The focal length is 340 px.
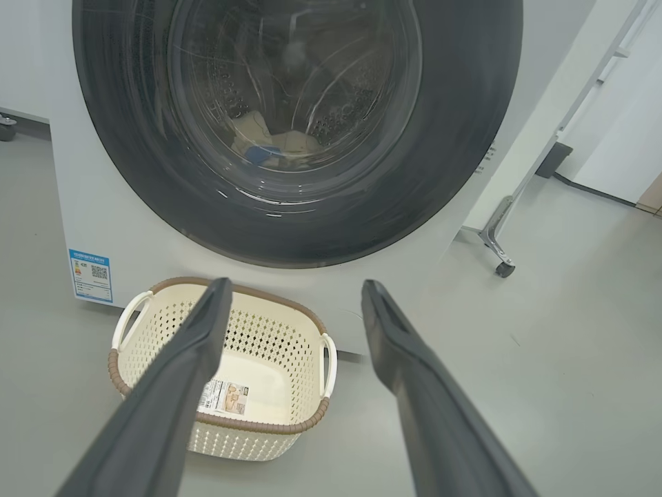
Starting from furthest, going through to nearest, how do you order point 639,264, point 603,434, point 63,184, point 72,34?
point 639,264 → point 603,434 → point 63,184 → point 72,34

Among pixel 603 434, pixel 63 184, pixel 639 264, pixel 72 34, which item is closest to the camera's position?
pixel 72 34

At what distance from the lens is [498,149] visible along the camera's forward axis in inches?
17.82

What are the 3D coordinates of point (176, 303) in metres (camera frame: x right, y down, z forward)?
(-0.257, 0.093, 0.542)

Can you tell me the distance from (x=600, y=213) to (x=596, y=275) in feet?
4.466

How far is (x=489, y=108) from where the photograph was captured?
1.275 feet

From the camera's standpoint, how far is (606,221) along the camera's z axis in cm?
243.0

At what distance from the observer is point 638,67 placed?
103.22 inches

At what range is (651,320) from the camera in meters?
1.335

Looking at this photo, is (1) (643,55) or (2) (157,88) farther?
(1) (643,55)

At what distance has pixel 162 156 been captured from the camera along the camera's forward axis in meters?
0.410

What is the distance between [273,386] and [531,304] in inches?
36.61

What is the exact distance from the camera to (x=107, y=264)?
52.1 cm

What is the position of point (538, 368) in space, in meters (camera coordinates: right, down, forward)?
(0.514, 0.298, 0.890)

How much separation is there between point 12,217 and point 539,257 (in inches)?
71.22

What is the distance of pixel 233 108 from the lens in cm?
43.6

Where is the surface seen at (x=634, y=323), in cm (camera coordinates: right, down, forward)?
(107.1, 26.5, 127.8)

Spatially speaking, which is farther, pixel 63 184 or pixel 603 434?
pixel 603 434

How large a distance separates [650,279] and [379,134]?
1.954 metres

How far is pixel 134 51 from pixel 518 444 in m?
0.887

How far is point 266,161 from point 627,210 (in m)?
3.587

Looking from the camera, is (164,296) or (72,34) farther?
(164,296)

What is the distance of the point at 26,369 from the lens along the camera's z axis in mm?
464
